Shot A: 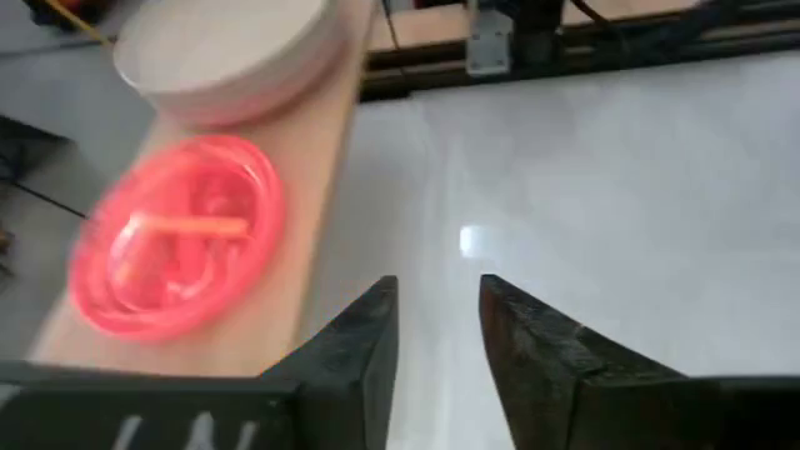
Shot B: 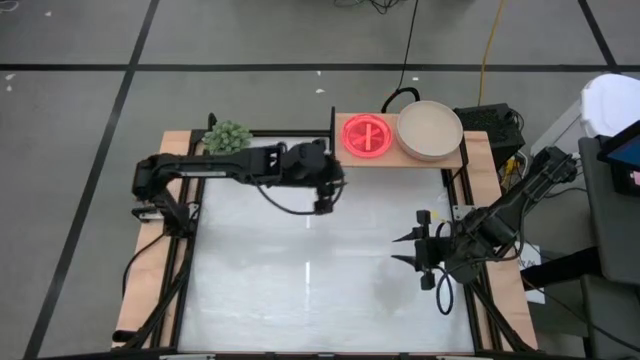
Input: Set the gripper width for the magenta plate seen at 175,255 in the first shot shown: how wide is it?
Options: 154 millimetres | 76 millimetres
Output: 154 millimetres
